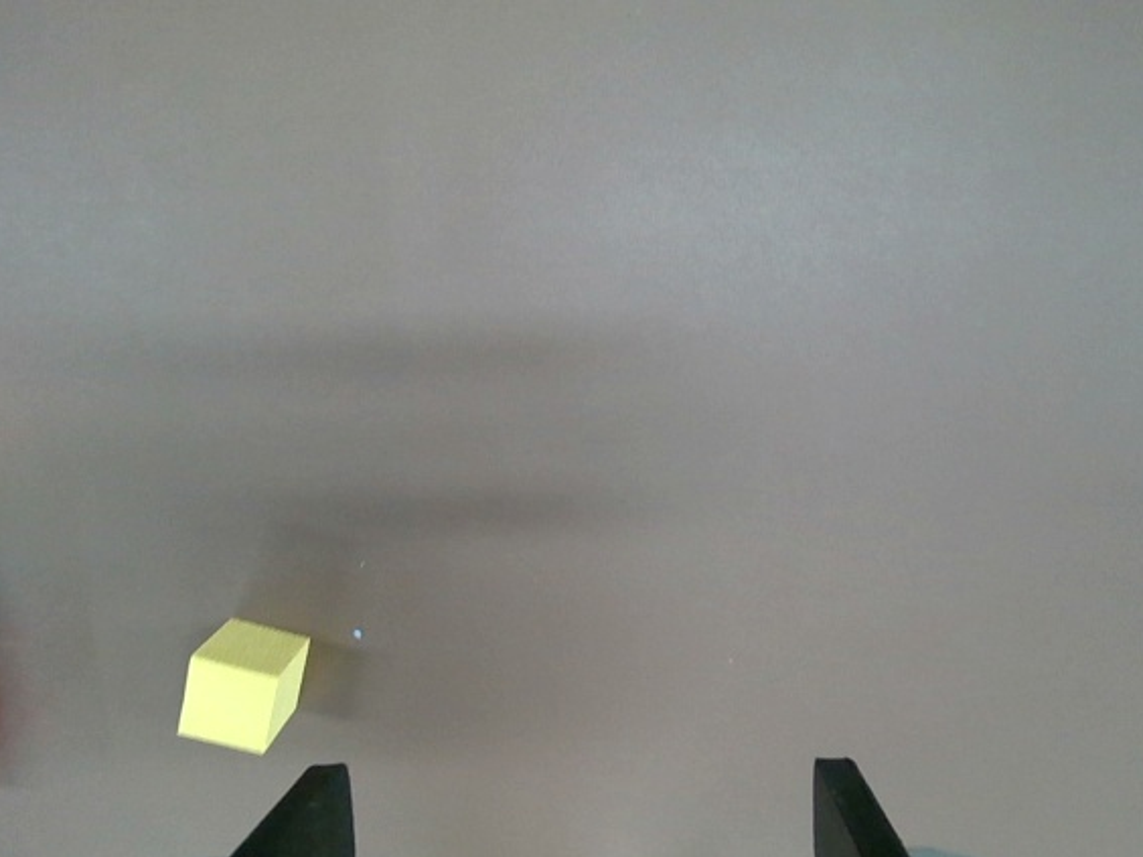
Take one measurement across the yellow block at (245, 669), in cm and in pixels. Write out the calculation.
Physical size: about 8.6 cm
Opposite edges: (228, 747), (256, 624)
Size in the image = sqrt((256 - 228)^2 + (747 - 624)^2) = 126 px
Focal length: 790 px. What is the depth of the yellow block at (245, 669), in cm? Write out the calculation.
Depth = focal length * physical size / size in the image = 790 * 8.6 / 126 = 53.9 cm
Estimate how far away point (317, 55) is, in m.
0.48
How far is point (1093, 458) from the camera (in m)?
0.56
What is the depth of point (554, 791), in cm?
62.5
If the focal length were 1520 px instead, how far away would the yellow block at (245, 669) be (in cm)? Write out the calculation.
Depth = focal length * physical size / size in the image = 1520 * 8.6 / 126 = 103.7 cm
